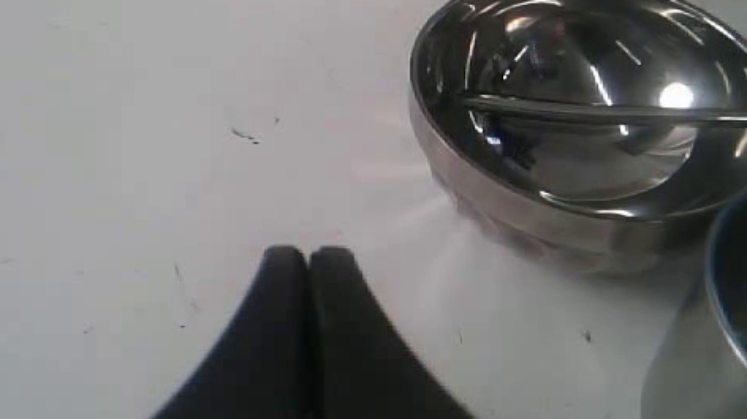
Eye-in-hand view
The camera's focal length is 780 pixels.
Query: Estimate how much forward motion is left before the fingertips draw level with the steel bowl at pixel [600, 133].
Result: 0.145 metres
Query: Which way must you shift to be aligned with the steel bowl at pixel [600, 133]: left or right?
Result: Right
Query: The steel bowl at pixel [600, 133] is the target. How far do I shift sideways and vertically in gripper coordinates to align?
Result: Right: 0.102 metres and down: 0.034 metres
